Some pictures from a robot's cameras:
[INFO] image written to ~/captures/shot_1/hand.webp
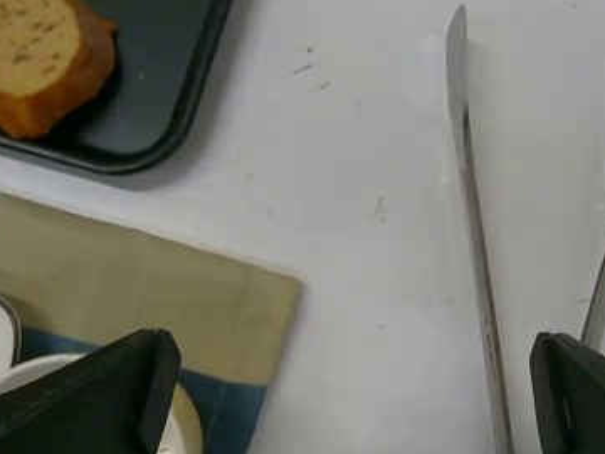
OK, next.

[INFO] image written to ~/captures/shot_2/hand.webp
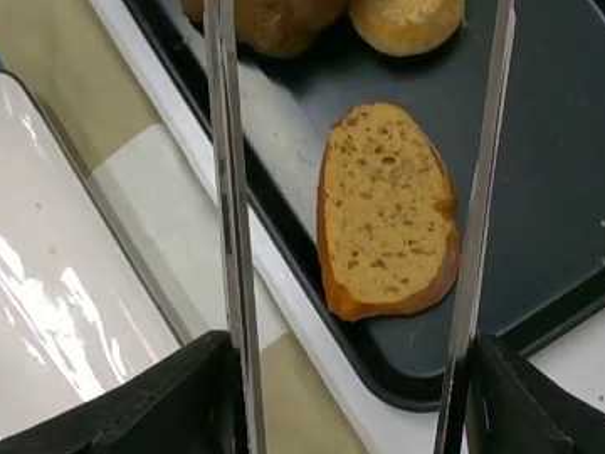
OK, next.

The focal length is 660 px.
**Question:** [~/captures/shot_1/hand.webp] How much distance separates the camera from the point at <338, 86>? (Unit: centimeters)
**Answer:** Depth: 36.1 cm.

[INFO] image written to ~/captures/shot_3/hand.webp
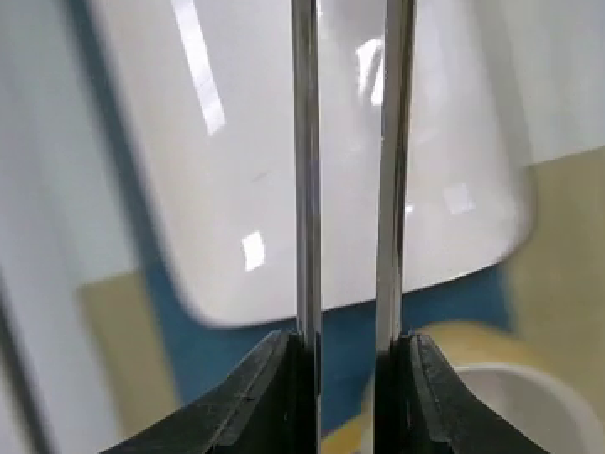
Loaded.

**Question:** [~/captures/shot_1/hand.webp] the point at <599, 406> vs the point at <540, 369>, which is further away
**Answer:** That's the point at <540, 369>.

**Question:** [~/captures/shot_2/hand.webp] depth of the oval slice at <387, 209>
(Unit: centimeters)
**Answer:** The depth is 33.8 cm.

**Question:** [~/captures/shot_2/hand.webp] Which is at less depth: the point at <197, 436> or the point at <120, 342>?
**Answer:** Going with the point at <197, 436>.

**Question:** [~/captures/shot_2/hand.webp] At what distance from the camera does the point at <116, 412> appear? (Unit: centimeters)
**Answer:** I'd estimate 9.9 cm.

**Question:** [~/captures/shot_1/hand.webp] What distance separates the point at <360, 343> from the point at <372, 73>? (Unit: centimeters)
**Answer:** Looks like 14.6 cm.

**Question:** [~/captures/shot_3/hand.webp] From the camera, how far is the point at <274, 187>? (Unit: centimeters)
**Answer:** It's about 29.2 cm away.

